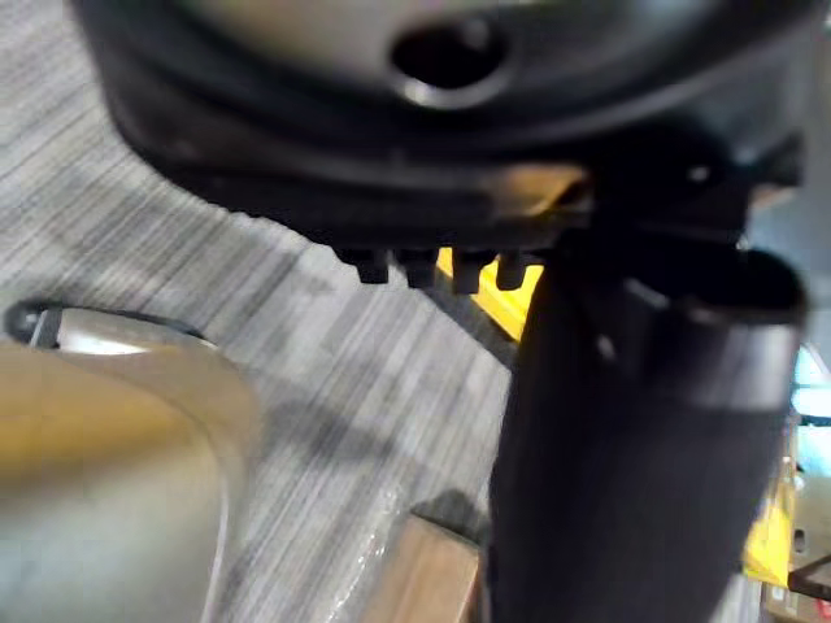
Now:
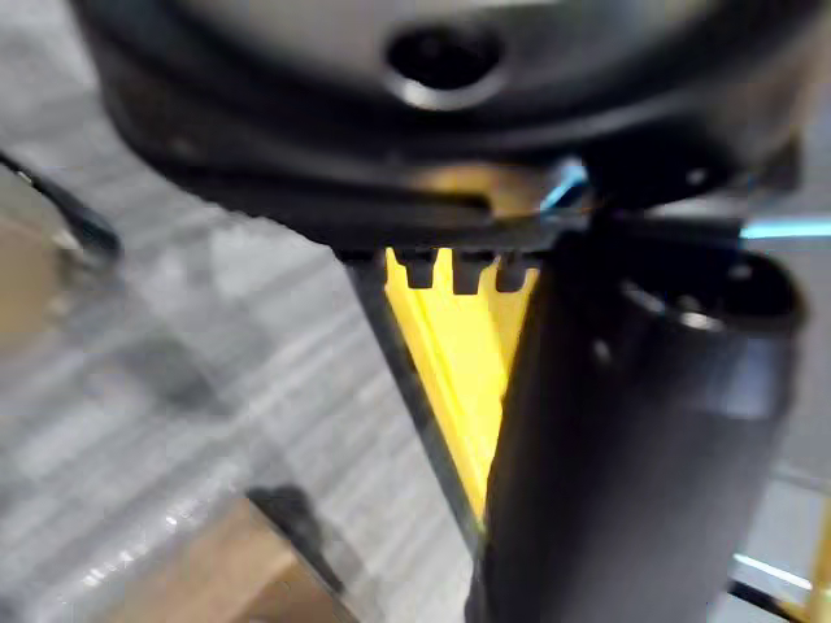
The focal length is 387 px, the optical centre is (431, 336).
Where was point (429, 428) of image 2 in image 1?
hidden
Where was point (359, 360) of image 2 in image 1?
[455, 350]
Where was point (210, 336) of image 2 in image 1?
[318, 387]
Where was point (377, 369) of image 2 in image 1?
[476, 351]
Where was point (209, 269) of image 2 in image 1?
[289, 328]
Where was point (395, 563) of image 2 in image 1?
hidden
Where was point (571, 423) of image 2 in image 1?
on the gripper
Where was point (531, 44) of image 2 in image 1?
on the gripper
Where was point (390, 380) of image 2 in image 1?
[494, 357]
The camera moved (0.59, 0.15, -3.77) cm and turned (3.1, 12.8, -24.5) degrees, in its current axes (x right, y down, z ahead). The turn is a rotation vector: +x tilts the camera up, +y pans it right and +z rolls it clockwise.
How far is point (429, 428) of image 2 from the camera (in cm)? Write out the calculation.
Match in image 1: hidden, so can't triangulate
Estimated depth ≈ 95.1 cm
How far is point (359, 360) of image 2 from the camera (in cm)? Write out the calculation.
Match in image 1: (455, 350)
Lens distortion: small
Without the rotation = (455, 350) rotated by (-3.1, -12.8, 24.5) degrees = (358, 361)
Disparity in x = 358 - 359 = -1 px, too small to triangulate
Estimated depth ≈ 78.4 cm
